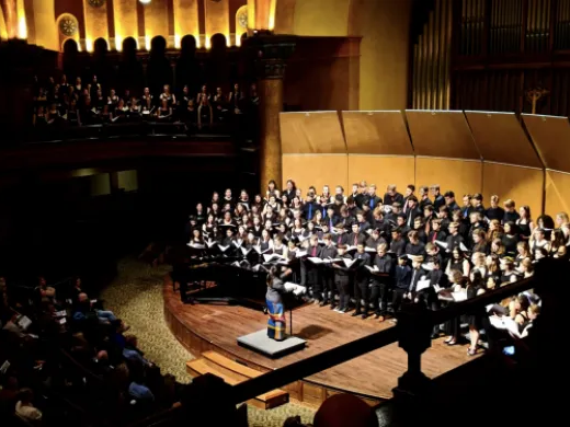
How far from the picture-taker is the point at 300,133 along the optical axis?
16.7 m

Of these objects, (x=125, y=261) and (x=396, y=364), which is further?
(x=125, y=261)

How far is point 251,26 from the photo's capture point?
15.9m

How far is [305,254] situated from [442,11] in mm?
7730

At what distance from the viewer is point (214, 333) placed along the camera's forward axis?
36.3 ft

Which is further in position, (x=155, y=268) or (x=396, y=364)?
(x=155, y=268)

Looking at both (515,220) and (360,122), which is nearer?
(515,220)

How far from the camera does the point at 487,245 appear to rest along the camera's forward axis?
1030cm

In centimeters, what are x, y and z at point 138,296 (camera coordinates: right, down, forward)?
(-298, 168, 1387)

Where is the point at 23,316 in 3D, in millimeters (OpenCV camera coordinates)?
(-3402, 1348, 8856)

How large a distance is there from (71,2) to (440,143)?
10800 millimetres

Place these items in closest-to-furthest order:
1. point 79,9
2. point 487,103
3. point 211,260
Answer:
point 211,260
point 487,103
point 79,9

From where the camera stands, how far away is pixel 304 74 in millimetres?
18239

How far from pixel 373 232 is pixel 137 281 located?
592 cm

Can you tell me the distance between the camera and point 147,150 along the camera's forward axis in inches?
682

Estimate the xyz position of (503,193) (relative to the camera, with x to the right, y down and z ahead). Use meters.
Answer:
(4.32, -0.40, 13.52)

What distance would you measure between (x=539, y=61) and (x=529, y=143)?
90.1 inches

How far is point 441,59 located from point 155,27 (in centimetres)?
790

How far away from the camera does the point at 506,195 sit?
13.4 meters

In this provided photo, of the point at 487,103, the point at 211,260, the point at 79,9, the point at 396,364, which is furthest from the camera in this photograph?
the point at 79,9

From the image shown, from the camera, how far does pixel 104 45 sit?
761 inches

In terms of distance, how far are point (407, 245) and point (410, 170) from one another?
4775mm

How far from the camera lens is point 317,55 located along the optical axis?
57.7 feet
